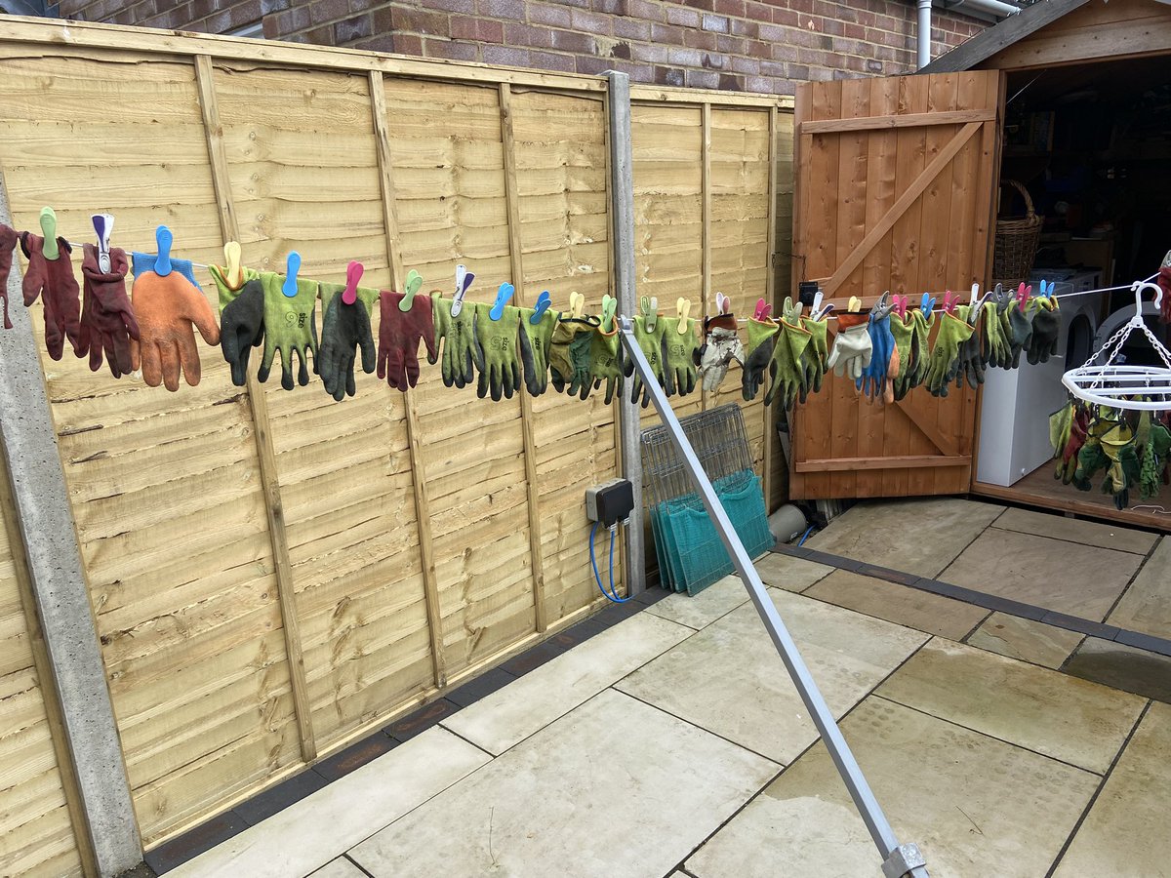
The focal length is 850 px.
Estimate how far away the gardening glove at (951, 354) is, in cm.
371.5
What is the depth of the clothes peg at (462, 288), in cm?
242.0
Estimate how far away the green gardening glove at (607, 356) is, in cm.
288.1
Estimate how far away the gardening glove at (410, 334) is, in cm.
239.1
